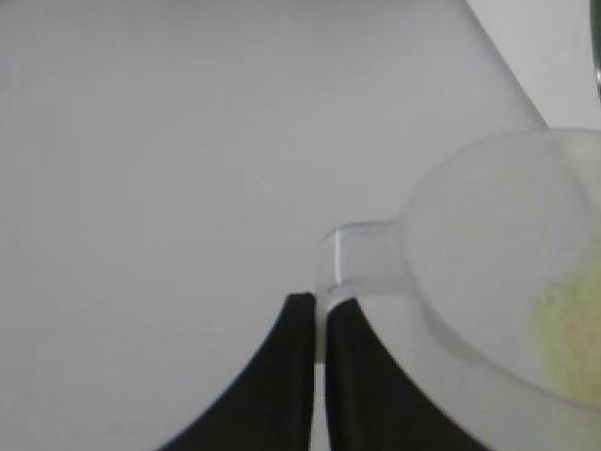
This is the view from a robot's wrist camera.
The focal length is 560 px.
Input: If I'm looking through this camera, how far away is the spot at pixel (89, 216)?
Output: Roughly 0.618 m.
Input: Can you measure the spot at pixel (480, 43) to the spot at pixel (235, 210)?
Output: Roughly 0.377 m.
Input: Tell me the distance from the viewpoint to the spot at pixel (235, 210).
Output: Roughly 0.594 m.
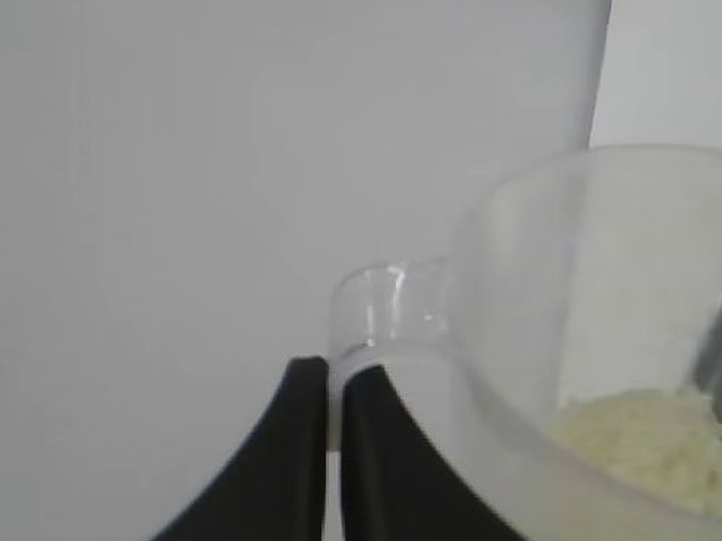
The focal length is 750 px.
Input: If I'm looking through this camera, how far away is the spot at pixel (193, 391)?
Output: Roughly 0.482 m.
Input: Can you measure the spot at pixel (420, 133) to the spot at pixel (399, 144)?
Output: Roughly 0.021 m.
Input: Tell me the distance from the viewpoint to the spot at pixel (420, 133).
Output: Roughly 0.591 m.
